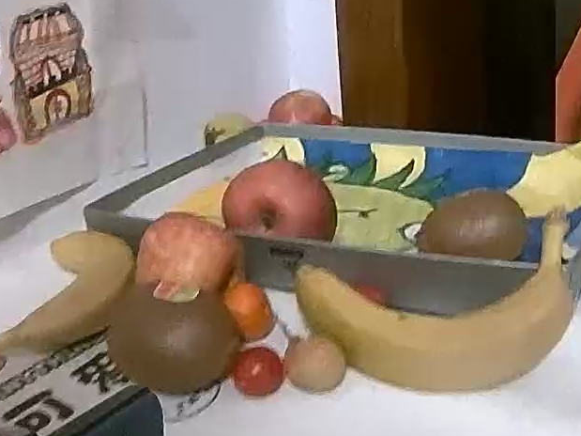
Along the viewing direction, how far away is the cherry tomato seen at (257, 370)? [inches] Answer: 12.9
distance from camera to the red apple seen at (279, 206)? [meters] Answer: 0.422
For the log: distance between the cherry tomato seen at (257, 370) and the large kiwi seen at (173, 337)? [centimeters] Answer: 4.3
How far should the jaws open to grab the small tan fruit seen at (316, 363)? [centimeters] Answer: 3.1
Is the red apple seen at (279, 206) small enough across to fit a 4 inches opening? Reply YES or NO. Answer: YES
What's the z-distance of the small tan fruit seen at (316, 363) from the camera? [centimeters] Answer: 32.7
